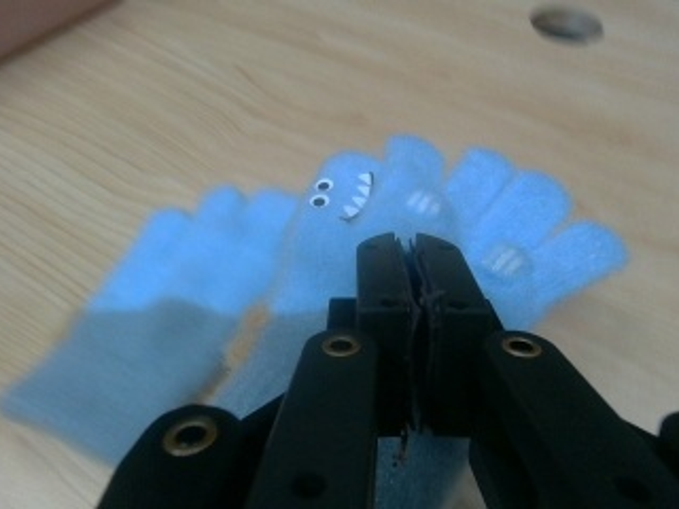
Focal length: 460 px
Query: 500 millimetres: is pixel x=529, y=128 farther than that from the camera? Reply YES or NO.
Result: NO.
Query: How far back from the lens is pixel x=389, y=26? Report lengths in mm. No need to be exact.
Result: 323
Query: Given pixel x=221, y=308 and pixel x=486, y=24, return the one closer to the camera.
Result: pixel x=221, y=308
